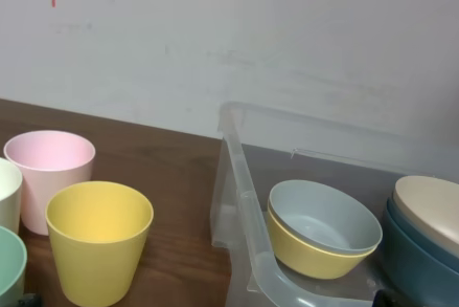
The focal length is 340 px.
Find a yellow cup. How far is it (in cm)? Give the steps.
Location: (99, 214)
Edge pixels: (71, 301), (109, 182)
Apparent span = sqrt((109 - 71)^2 + (301 - 182)^2) = 125 px
Actual span ≈ 10.0 cm
Distance = focal length * actual span / apparent span = 340 * 10.0 / 125 = 27.2 cm
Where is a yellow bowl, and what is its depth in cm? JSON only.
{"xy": [311, 261], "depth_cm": 32.6}
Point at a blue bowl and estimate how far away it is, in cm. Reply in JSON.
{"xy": [422, 278], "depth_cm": 31.9}
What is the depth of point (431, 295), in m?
0.318
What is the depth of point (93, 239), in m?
0.301
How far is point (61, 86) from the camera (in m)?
0.569
